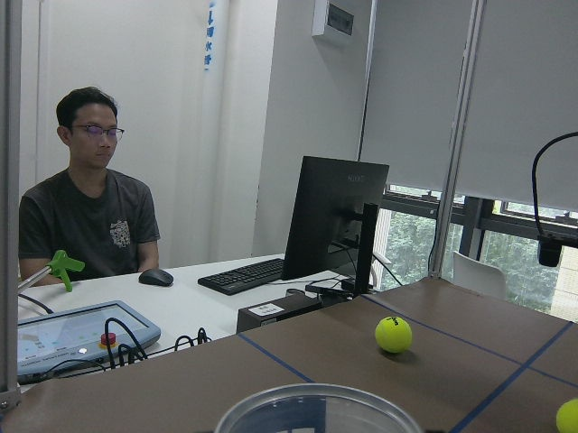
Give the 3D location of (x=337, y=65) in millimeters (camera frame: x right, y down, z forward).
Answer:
(310, -984, 2695)

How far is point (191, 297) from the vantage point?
48.23 inches

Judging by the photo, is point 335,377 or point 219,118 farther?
point 219,118

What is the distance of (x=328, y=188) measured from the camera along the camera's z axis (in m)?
1.101

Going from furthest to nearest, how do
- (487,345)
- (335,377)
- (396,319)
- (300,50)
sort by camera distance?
(300,50) > (487,345) > (396,319) > (335,377)

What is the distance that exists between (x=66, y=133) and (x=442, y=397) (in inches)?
48.75

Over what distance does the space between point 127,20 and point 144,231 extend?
147.3 centimetres

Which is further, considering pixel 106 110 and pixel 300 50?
pixel 300 50

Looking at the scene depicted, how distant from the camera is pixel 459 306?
1.102 meters

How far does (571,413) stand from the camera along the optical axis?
1.857 ft

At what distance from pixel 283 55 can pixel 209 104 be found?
0.518m

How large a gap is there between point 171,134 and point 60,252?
1.664 meters

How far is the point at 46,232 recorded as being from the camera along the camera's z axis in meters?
1.317

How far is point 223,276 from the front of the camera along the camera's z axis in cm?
139.7

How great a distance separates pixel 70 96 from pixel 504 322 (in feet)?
4.430

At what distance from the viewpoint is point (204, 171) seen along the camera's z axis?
258.6 centimetres

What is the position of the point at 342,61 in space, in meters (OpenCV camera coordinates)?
(0.348, -1.017, 2.720)

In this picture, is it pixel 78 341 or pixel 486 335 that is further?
pixel 486 335

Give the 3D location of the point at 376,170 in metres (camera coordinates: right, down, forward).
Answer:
(0.277, -0.154, 1.337)

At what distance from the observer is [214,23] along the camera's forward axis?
7.899 ft

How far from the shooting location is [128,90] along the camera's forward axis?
2439mm

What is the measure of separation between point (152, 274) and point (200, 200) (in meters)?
1.345

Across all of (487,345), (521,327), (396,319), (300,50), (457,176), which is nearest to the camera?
(396,319)
